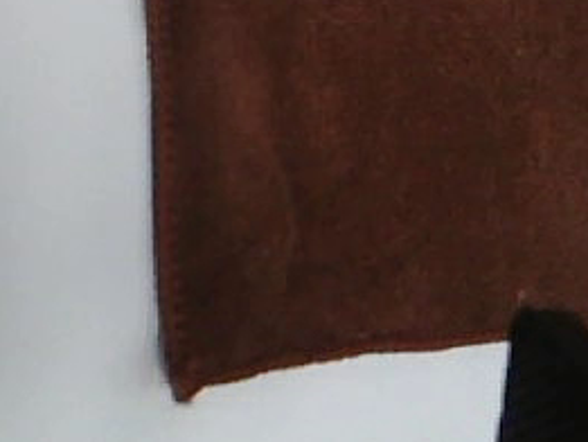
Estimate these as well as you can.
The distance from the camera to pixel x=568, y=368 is 10.7 centimetres.
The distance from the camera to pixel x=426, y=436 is 24.7 centimetres.
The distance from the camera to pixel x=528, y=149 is 25.3 centimetres.
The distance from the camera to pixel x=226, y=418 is 21.6 centimetres.
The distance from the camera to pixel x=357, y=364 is 23.3 centimetres.
